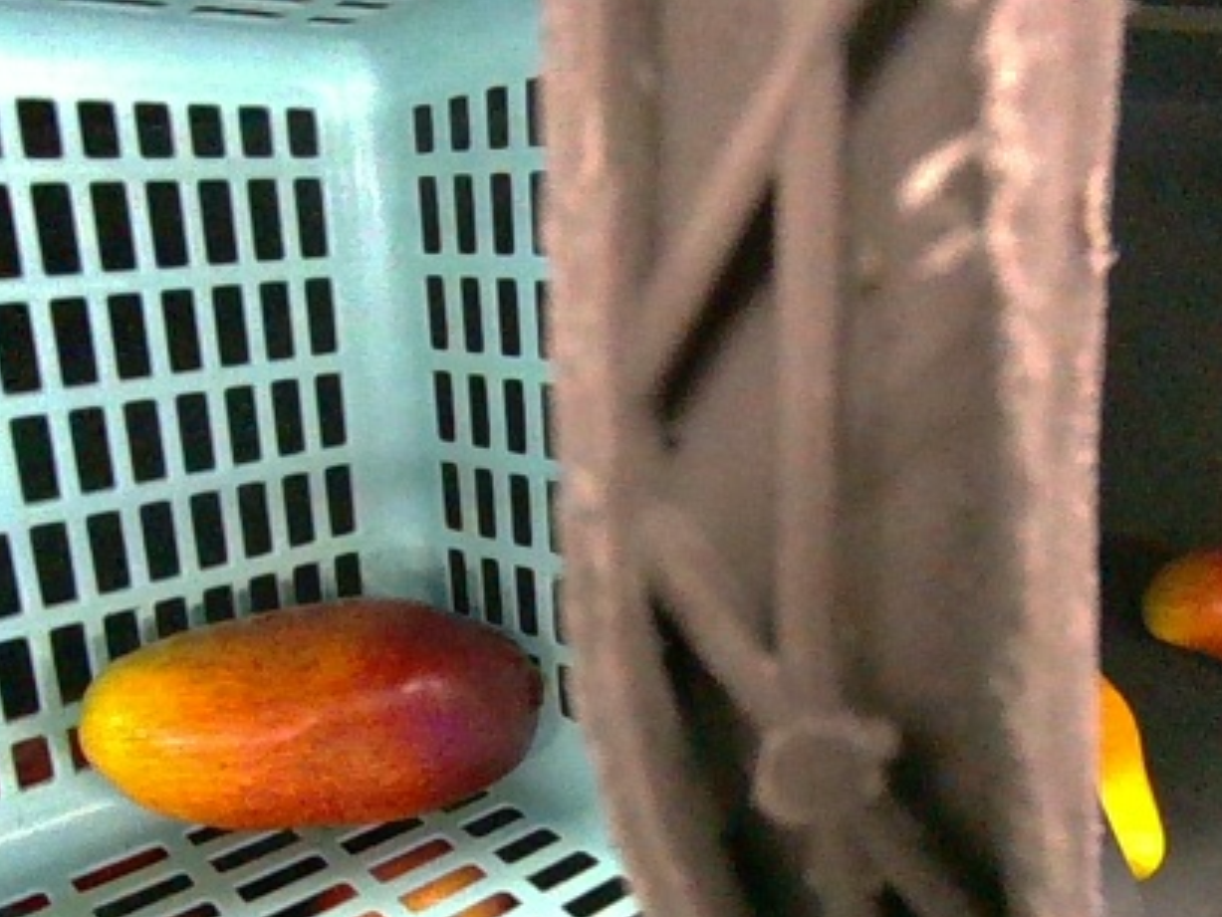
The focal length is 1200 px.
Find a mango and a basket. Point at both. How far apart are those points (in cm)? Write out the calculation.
Mango: at (333, 715), depth ≈ 29.5 cm
Basket: at (138, 291), depth ≈ 28.9 cm
Offset in the image plane ≈ 11.4 cm
Depth offset = 29.5 - 28.9 = 0.6 cm
Distance = sqrt(offset in the image plane^2 + depth offset^2) = sqrt(11.4^2 + 0.6^2) = 11.4 cm
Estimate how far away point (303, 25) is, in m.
0.289
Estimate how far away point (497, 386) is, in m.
0.305
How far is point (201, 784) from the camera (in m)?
0.287
